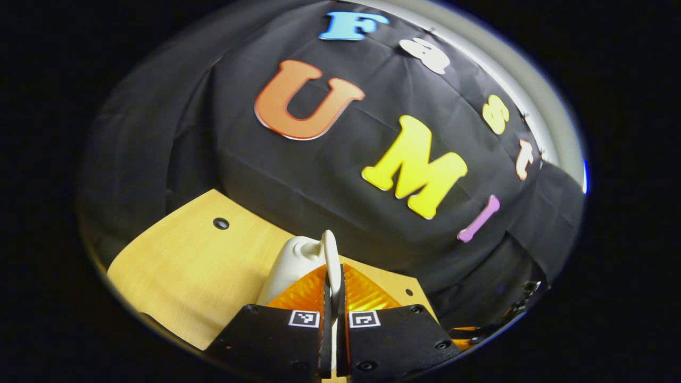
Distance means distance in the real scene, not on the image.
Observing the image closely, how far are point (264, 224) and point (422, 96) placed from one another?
0.73m

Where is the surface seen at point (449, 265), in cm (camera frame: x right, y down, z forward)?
(60.2, 44.6, 69.8)

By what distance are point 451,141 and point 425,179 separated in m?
0.19

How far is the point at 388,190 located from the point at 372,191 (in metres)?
0.05

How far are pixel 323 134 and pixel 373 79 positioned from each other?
0.26 m

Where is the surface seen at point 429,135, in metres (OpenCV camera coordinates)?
(0.290, -0.212, 0.459)

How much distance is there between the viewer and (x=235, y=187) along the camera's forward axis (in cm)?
49.0

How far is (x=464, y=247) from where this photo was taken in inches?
26.09

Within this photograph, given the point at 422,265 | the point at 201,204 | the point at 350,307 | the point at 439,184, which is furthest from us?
the point at 422,265

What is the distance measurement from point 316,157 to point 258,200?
252 millimetres

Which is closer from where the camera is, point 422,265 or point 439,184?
point 439,184

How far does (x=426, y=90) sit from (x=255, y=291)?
2.690 ft

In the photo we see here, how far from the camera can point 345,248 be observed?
24.09 inches

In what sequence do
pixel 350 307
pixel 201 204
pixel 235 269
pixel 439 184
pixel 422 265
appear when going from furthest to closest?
pixel 422 265 → pixel 439 184 → pixel 201 204 → pixel 235 269 → pixel 350 307

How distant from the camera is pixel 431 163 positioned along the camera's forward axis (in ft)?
1.62

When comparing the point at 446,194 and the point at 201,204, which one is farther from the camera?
the point at 446,194

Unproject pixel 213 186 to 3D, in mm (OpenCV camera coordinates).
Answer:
(-456, -28, 487)

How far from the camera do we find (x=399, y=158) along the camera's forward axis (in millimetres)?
482

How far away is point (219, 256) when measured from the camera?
308 millimetres

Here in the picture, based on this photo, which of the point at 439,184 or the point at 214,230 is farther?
the point at 439,184

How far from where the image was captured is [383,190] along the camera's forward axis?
1.701 ft

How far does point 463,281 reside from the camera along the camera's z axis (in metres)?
0.69

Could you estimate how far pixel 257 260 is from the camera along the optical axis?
381 millimetres
